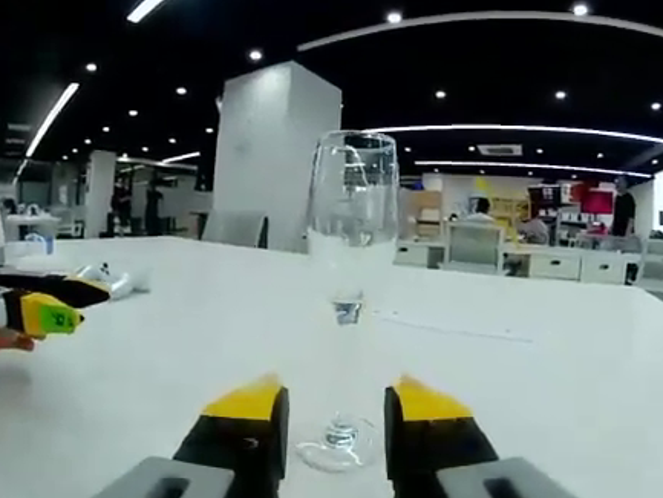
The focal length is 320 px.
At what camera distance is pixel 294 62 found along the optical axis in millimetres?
2808

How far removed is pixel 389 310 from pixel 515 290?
0.429 metres

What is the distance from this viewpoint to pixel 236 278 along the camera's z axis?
837mm

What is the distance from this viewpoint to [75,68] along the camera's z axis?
278.9 centimetres

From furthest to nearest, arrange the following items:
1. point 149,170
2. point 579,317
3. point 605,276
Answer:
point 149,170, point 605,276, point 579,317

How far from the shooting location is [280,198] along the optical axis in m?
2.953

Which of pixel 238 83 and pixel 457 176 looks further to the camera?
pixel 457 176

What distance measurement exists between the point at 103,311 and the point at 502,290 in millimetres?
924

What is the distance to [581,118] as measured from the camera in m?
3.704

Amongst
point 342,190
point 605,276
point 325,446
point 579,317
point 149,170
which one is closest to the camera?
point 342,190

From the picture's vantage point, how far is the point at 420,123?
4855mm

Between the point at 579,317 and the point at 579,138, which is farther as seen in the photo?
the point at 579,138

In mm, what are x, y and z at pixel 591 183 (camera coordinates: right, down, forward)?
(4804, -1129, 4483)

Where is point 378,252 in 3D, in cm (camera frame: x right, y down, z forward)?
(2.8, 0.2, 18.8)

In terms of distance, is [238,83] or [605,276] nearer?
[605,276]

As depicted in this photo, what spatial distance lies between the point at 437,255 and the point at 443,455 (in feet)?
8.406

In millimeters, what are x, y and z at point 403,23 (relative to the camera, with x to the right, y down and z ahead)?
(633, -1954, 2290)

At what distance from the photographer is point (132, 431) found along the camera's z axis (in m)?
0.197

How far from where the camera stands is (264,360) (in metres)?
0.372

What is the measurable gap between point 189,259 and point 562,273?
2.323 m

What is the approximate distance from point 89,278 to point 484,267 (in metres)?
2.303

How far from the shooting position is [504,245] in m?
2.188

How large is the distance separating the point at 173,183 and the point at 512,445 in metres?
6.600
